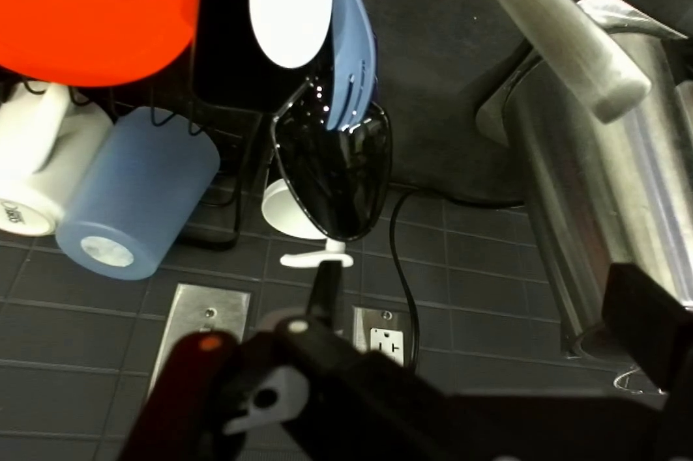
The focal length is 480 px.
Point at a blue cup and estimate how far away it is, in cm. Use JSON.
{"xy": [155, 165], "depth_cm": 36.8}
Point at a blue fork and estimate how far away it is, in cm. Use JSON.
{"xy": [355, 56], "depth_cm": 19.9}
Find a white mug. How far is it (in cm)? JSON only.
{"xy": [39, 146], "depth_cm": 33.3}
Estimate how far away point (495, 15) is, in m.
0.379
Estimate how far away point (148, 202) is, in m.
0.354
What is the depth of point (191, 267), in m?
0.432
